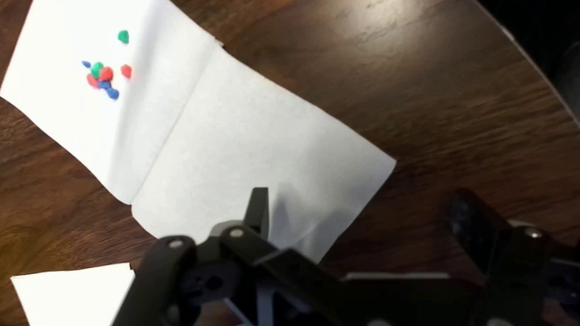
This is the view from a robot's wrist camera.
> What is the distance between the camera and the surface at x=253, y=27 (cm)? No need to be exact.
17
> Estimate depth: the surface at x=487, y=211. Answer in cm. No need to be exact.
13
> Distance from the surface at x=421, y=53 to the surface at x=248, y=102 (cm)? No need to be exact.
9
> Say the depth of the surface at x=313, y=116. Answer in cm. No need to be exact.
17
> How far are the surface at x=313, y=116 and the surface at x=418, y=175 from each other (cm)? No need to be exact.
6
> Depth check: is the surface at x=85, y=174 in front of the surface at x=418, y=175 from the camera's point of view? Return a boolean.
false
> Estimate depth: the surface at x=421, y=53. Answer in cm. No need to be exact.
15
